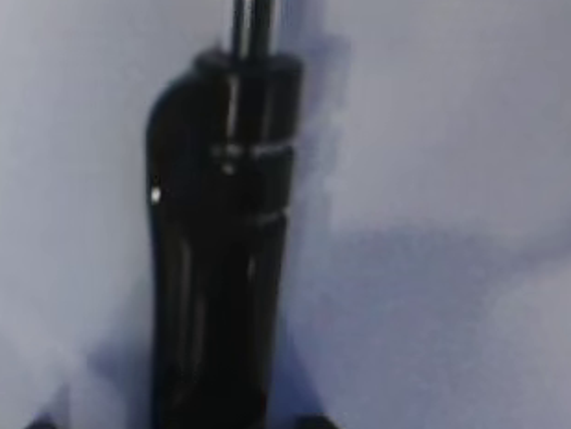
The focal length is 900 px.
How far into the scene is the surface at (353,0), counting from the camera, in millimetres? 98 mm
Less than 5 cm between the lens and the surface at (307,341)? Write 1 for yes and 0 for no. 0
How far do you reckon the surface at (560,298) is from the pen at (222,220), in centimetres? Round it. 4 cm
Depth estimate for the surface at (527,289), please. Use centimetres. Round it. 11 cm
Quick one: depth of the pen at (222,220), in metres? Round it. 0.10 m
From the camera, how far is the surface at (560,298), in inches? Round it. 4 in
